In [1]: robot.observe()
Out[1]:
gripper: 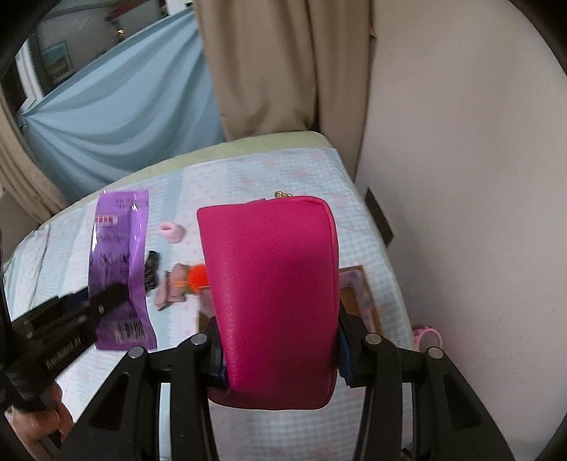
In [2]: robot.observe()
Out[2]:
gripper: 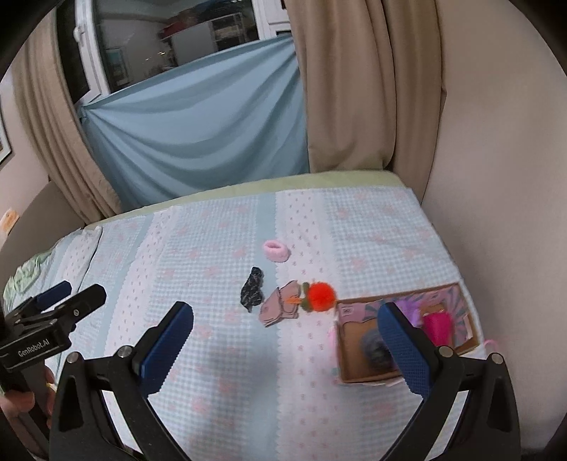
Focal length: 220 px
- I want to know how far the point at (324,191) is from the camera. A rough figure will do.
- about 81 cm
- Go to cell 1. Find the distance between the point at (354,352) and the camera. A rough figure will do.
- about 7 cm
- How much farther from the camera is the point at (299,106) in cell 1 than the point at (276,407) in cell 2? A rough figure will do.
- 34 cm
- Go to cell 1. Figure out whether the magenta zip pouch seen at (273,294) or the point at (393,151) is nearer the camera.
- the magenta zip pouch seen at (273,294)
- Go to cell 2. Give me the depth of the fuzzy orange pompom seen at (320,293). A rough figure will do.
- about 50 cm
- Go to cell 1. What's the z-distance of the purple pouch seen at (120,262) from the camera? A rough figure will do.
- about 16 cm
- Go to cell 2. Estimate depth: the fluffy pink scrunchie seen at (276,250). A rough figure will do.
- about 61 cm
